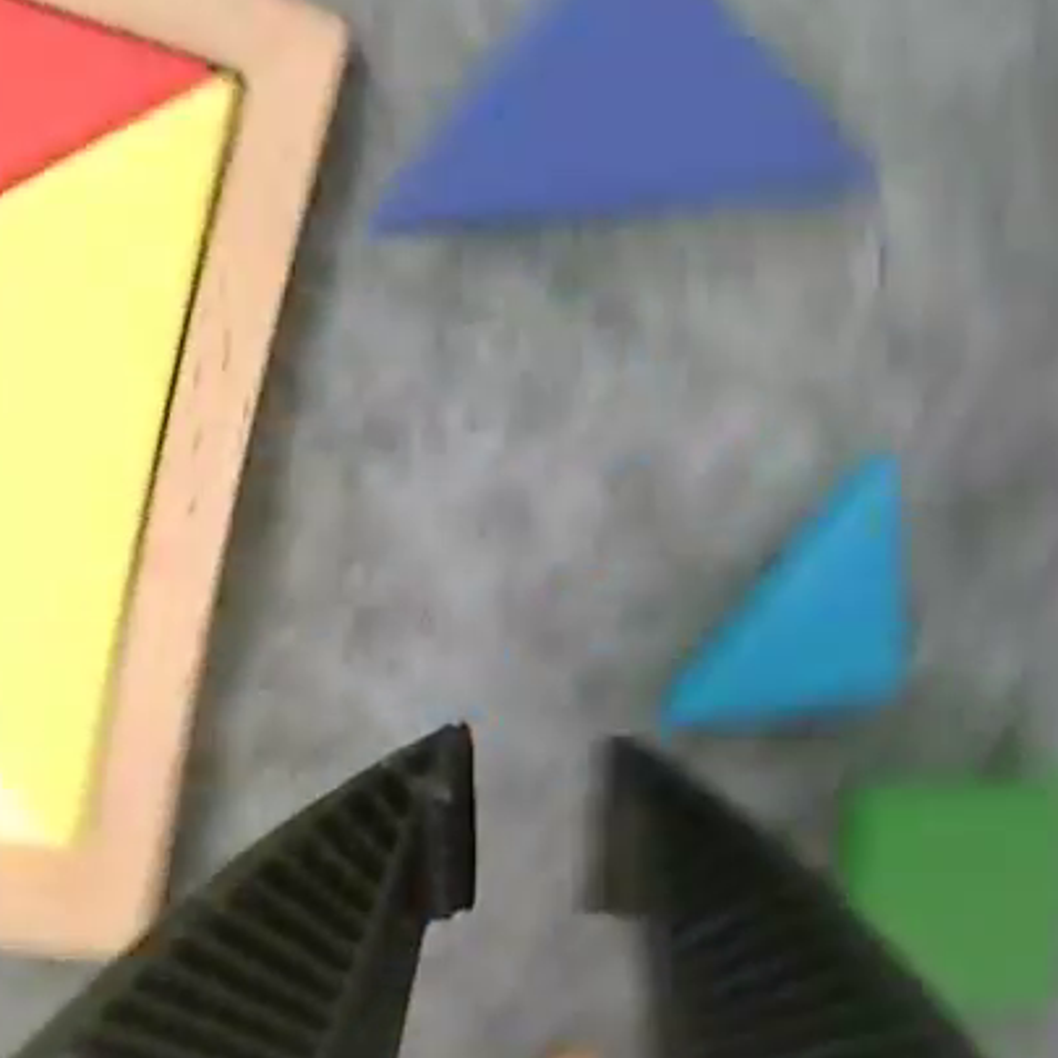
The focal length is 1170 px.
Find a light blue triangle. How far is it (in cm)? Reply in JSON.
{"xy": [808, 620], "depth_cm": 16.0}
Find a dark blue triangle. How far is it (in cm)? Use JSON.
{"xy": [625, 111], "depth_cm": 14.1}
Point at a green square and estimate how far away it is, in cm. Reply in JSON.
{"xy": [978, 889], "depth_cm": 17.2}
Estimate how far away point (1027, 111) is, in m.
0.160
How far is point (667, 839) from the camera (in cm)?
10.9
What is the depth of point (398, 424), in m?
0.151
